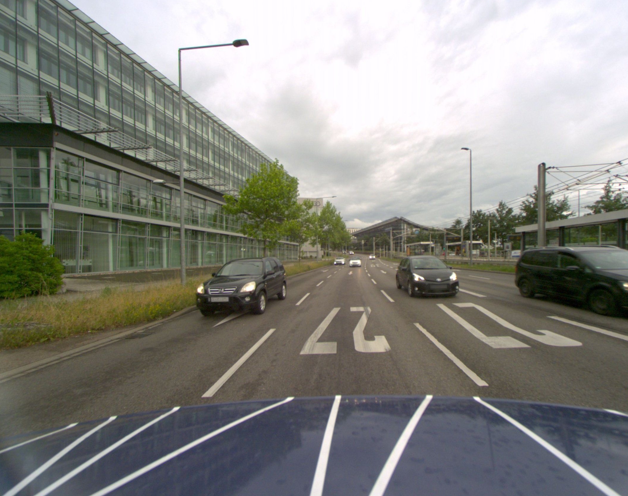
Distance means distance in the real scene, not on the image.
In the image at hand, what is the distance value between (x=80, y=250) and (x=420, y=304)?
20995 millimetres

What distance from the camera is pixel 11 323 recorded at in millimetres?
6163

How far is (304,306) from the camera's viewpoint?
9.43m

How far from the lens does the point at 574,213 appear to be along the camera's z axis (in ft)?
143

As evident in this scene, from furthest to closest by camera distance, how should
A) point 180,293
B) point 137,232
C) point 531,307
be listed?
point 137,232 > point 180,293 > point 531,307

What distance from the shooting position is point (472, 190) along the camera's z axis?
24105mm

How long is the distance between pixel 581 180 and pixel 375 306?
17.6 meters

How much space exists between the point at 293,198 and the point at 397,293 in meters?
13.5

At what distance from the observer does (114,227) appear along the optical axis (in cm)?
2146

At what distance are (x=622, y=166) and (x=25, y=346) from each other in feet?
90.2

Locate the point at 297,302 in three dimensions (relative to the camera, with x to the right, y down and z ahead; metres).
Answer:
(-0.58, 2.10, 10.39)

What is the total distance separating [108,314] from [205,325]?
2299mm

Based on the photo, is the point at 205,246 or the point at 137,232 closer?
the point at 137,232

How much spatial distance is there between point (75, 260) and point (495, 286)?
1138 inches

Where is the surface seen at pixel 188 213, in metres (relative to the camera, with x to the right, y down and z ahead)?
(-12.65, -3.40, 29.18)

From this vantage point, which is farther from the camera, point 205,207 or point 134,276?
point 205,207

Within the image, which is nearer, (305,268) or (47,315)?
(47,315)

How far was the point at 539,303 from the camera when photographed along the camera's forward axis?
7.73 metres

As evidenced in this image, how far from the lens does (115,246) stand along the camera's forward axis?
2148 centimetres

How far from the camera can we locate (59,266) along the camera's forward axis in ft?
42.0

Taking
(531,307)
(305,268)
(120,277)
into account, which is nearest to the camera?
(531,307)

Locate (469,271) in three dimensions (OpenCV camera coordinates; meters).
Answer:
(12.82, 1.96, 20.88)

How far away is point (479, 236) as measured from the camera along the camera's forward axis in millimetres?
68503
